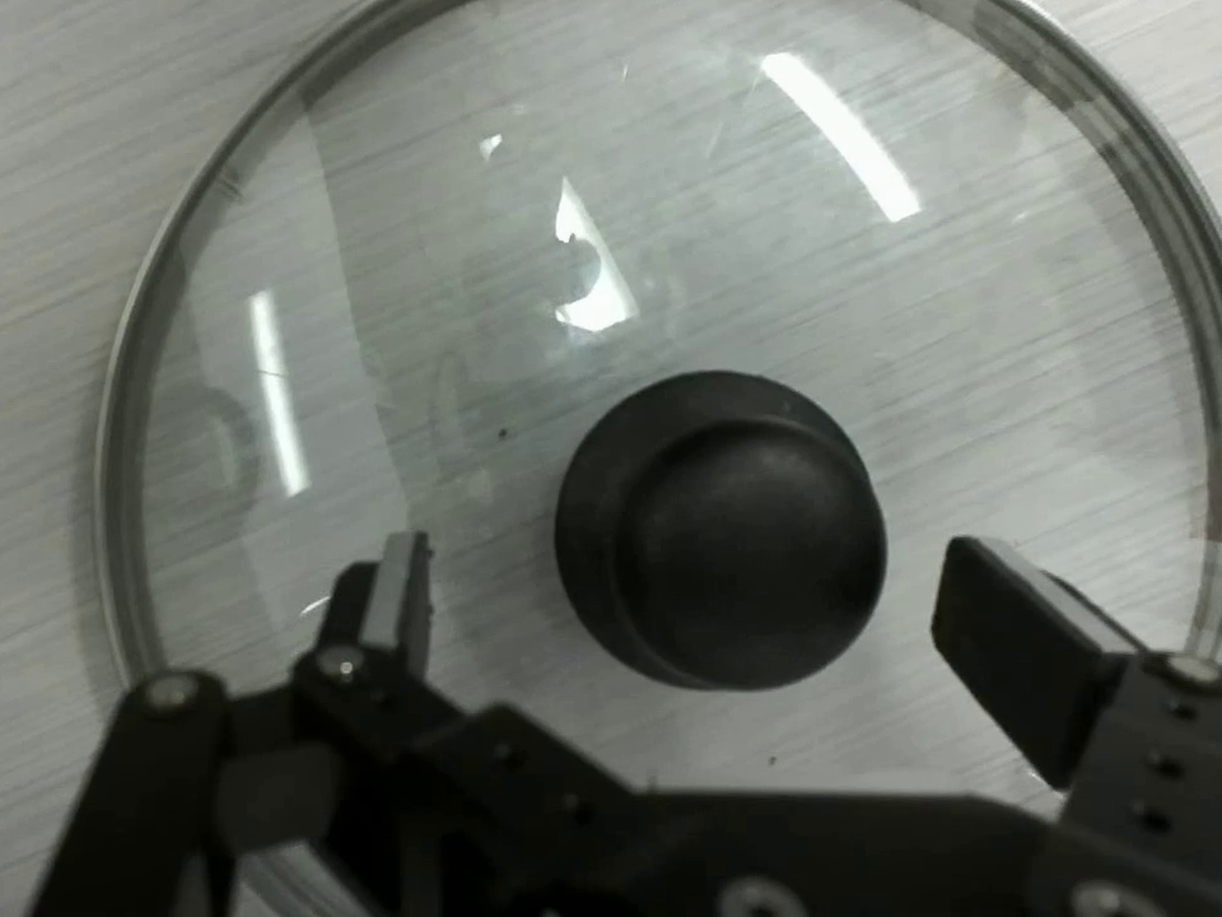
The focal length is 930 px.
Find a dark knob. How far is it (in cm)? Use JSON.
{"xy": [721, 536], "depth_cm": 16.8}
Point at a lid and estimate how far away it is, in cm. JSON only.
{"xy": [828, 218], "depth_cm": 21.2}
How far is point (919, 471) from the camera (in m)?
0.217
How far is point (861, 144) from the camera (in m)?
0.210
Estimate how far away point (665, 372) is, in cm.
21.4
